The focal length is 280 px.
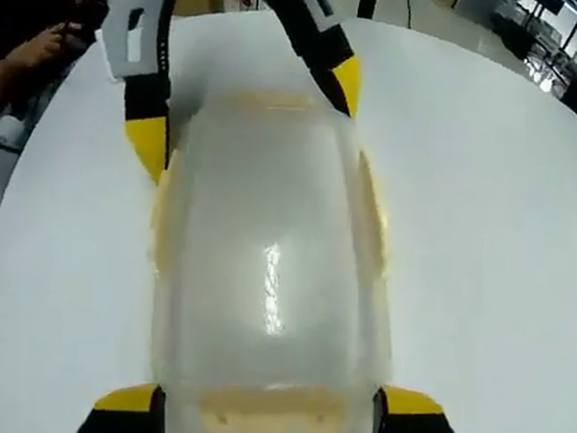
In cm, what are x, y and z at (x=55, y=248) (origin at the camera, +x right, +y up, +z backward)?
(-14.3, -1.5, -13.1)

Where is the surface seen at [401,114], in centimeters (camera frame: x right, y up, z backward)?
(8.9, 8.2, -20.1)

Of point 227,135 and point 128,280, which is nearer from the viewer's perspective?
point 128,280

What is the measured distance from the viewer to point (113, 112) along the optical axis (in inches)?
7.32

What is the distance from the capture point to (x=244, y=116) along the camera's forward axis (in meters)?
0.18

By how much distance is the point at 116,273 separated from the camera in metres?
0.13

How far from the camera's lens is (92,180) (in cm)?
15.4

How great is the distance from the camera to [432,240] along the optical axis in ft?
0.50

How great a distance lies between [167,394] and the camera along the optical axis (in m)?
0.10

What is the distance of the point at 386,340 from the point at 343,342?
0.074ft

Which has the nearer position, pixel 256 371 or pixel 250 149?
pixel 256 371

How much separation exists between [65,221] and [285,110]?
0.543 feet

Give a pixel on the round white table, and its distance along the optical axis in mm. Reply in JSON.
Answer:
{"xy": [506, 244], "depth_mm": 157}

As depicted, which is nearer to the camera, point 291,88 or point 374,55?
point 291,88

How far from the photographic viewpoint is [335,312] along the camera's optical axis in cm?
12.9

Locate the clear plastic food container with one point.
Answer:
(266, 285)

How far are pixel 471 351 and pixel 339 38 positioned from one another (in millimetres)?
192

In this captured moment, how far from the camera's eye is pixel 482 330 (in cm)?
12.8

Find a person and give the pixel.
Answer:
(8,28)

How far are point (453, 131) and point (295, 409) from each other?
23.1 cm
